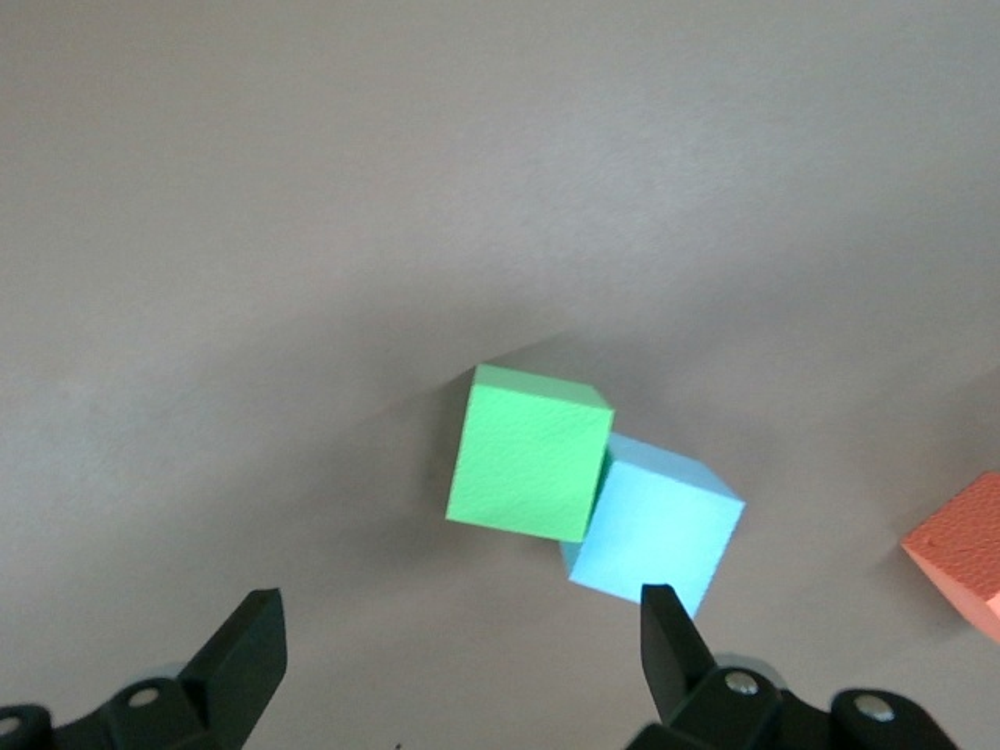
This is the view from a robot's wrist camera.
### Which is the farther of the green block near <536, 430> and the red block near <957, 546> from the gripper's fingertips?
The red block

### Is it left or right that the blue cube near <664, 519> needs to move in order to be horizontally centred in the image?
Left

